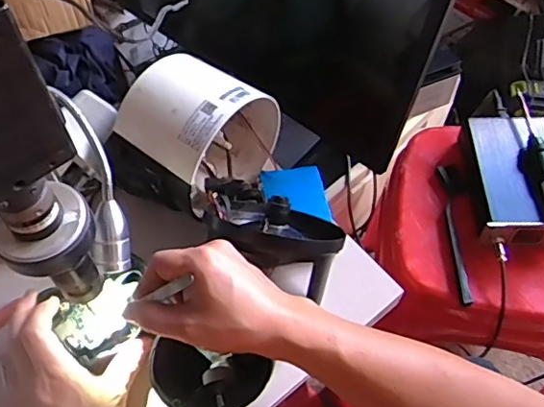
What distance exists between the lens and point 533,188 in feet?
1.880

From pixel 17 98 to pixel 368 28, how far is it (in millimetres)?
602

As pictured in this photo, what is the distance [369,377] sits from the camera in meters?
0.397

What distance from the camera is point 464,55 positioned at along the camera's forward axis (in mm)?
1249

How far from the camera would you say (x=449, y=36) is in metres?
1.363

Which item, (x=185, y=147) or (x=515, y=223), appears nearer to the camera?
(x=185, y=147)

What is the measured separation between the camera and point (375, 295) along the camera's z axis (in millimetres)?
543

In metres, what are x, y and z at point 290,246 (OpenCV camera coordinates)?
(0.016, 0.035, 0.447)

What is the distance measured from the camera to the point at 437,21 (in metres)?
0.531

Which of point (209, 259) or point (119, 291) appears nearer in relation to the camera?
point (209, 259)

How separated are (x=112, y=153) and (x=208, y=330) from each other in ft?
0.738

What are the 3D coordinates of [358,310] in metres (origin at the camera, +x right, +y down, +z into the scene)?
(0.085, 0.105, 0.531)

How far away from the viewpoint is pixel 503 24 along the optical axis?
1.051m

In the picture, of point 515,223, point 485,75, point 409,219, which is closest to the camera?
point 515,223

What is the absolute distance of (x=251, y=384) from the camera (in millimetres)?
434

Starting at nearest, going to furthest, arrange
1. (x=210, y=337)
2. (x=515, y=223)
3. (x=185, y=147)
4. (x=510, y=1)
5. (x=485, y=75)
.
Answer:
(x=210, y=337) < (x=185, y=147) < (x=515, y=223) < (x=510, y=1) < (x=485, y=75)

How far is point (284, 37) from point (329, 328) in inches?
43.36

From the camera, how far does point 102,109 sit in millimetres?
545

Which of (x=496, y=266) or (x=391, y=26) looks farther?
(x=391, y=26)

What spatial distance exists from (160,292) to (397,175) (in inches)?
14.03

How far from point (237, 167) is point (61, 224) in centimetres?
29.7

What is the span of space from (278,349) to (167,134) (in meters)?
0.217

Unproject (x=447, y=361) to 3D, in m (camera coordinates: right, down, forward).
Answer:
(0.133, 0.120, 0.409)
